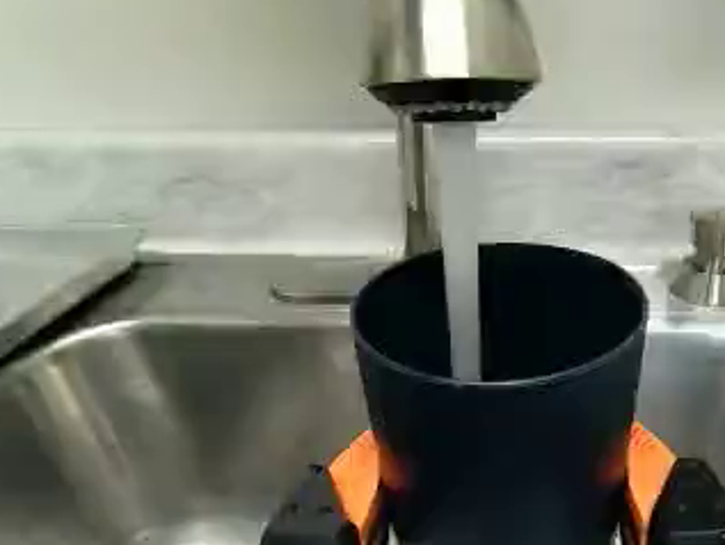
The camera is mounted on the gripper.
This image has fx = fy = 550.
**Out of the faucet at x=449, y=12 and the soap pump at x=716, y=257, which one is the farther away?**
The soap pump.

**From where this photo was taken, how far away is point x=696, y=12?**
37.8 cm.

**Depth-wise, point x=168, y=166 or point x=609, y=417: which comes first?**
Point x=609, y=417.

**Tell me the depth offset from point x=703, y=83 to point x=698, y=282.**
-5.3 cm.

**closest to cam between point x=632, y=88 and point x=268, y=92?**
Point x=632, y=88.

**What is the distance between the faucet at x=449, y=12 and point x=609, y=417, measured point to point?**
11.3 cm.

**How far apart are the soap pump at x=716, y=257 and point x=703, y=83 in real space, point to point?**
15.3 cm.

